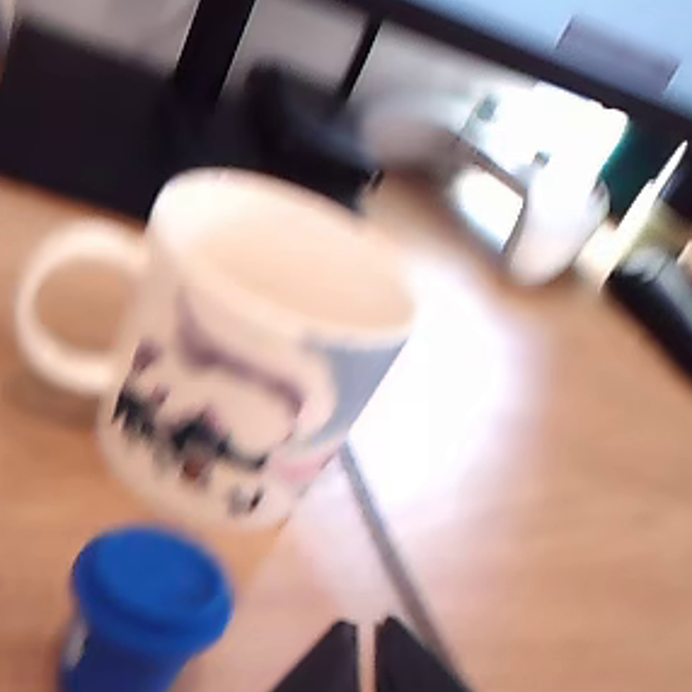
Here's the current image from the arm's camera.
Of right or left, which half of the picture lacks the capsule at pixel (134, 625)?
a. right b. left
Answer: a
After rotating the image 360 degrees, does the mug appear to the left of the capsule at pixel (134, 625)?
a. yes b. no
Answer: b
If a camera held a short fixed distance away must tile images to capture a whole object, which of the capsule at pixel (134, 625) or the mug would need fewer tiles?
a. the capsule b. the mug
Answer: a
Would the capsule at pixel (134, 625) overhang the gripper more than the mug does?
a. yes b. no
Answer: b
